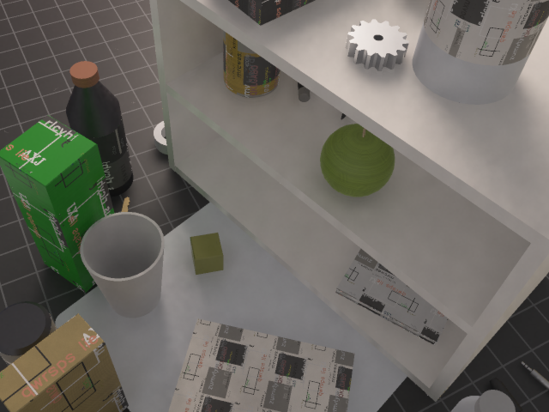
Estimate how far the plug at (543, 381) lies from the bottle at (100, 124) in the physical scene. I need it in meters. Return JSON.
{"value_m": 0.570}
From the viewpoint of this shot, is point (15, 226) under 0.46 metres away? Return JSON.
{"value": false}
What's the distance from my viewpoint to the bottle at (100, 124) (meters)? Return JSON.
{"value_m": 0.694}
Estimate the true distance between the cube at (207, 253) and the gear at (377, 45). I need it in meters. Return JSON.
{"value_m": 0.319}
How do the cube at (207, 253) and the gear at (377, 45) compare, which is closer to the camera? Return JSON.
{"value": "gear"}
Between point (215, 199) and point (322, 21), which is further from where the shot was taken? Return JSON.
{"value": "point (215, 199)"}
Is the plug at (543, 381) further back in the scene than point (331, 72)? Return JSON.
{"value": true}
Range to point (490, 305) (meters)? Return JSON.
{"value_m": 0.500}
